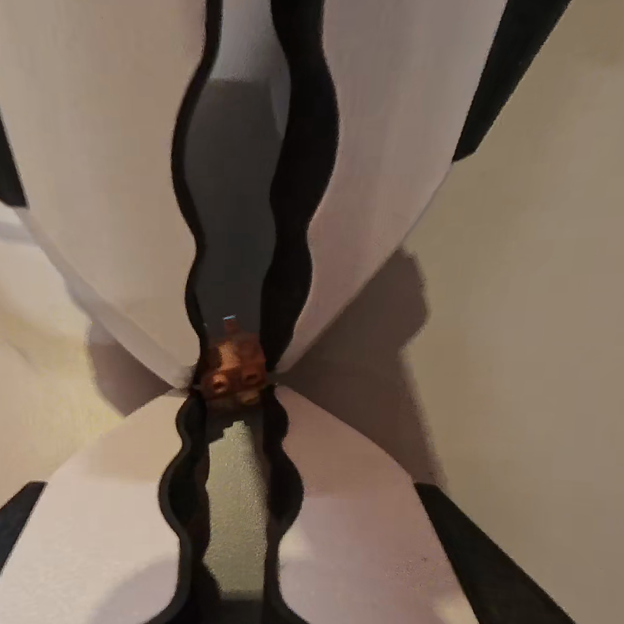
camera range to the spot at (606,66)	8.5 inches.
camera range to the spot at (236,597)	4.8 inches.
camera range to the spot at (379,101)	3.4 inches.
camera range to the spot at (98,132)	2.8 inches.
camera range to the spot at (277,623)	2.5 inches.
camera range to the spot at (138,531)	2.9 inches.
